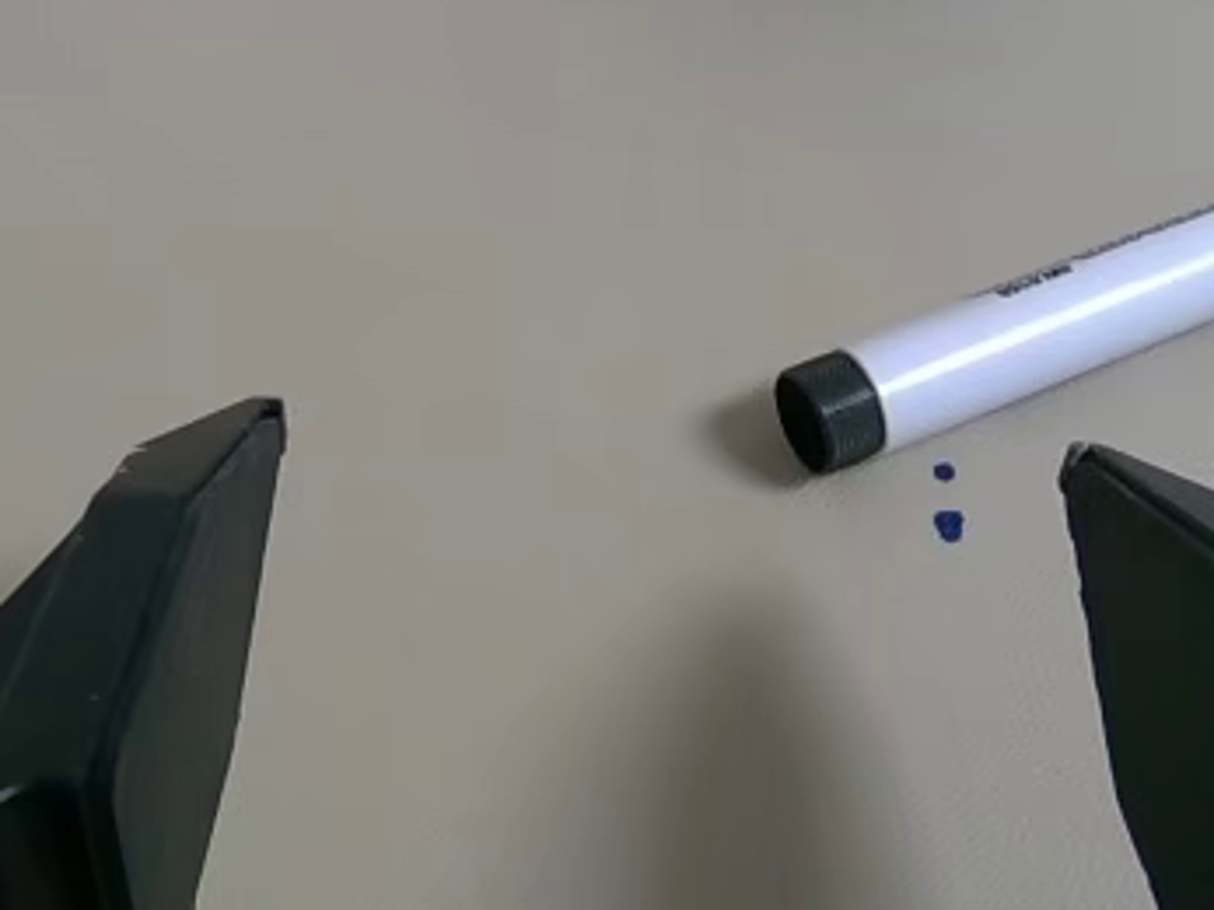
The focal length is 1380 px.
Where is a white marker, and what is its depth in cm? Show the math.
Pixel: (1103, 306)
Opposite edges: (1148, 231), (1186, 326)
Size in the image = √((1186 - 1148)² + (326 - 231)²) = 102 px
Physical size ≈ 1.3 cm
Distance from the camera = focal length × physical size / size in the image = 1380 × 1.3 / 102 = 17.6 cm
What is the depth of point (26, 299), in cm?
20.1
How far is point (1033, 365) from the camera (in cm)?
16.6
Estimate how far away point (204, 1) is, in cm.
24.1
